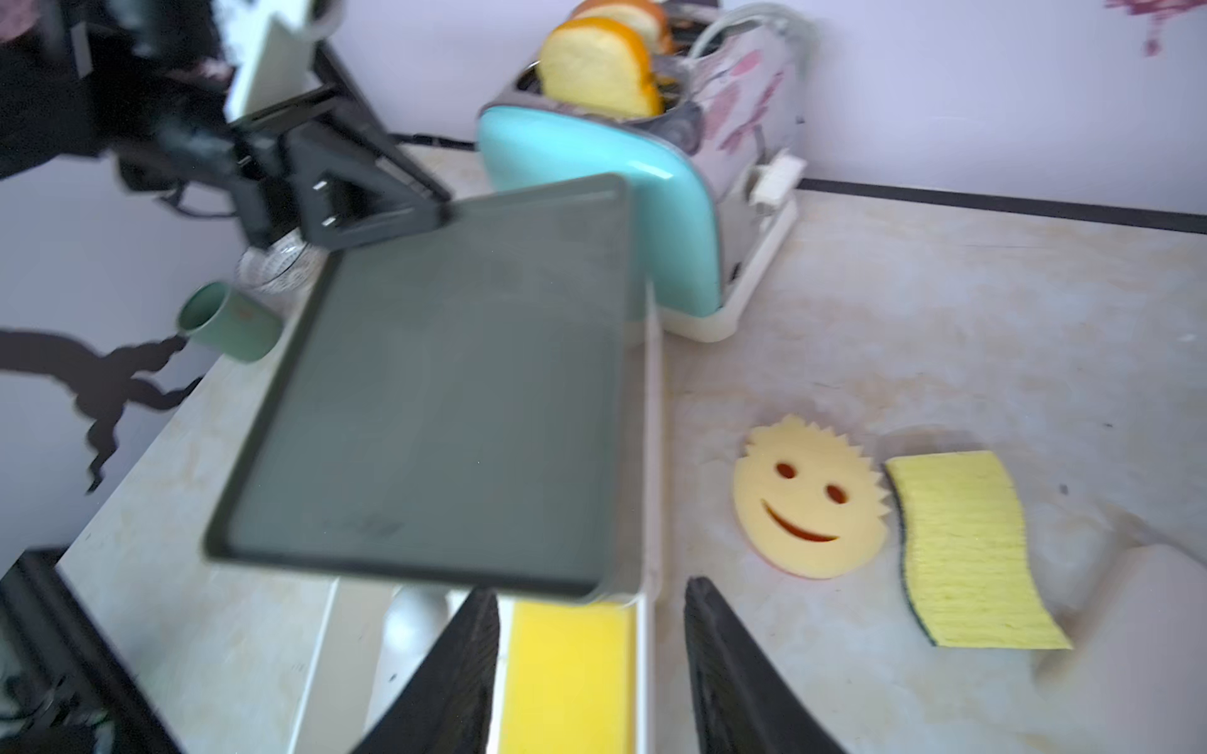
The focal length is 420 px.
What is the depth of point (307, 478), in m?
0.206
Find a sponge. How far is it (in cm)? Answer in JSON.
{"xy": [567, 673], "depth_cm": 23.3}
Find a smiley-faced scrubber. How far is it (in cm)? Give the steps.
Pixel: (810, 500)
Edge pixels: (742, 528), (873, 466)
Size in the image = √((873 − 742)² + (528 − 466)²) = 145 px
True size ≈ 10.3 cm
Distance = focal length × true size / size in the image = 420 × 10.3 / 145 = 29.8 cm
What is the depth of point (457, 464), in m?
0.189
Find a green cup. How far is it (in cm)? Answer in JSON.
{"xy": [228, 322], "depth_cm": 54.1}
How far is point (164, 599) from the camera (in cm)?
45.6
